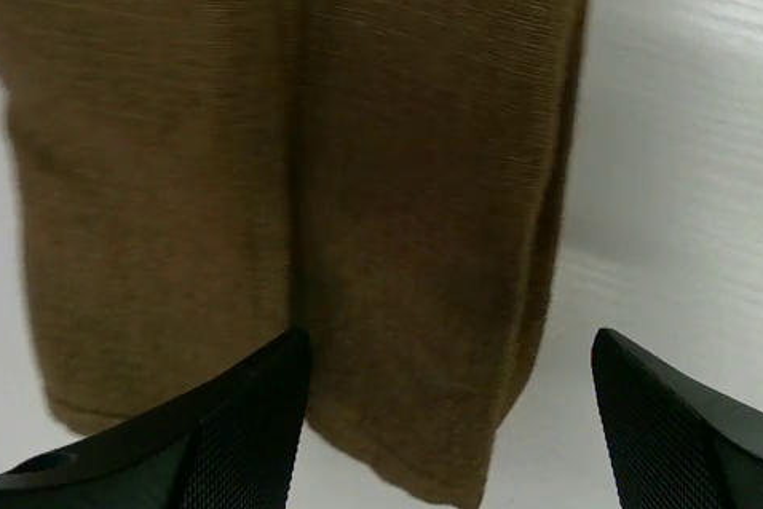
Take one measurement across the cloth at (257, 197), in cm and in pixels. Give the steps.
True span ≈ 15.4 cm
Edges: (19, 197), (561, 197)
Span in pixels = 561 - 19 = 542 px
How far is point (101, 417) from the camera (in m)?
0.205
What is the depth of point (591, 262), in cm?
17.9
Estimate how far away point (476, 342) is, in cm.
17.1
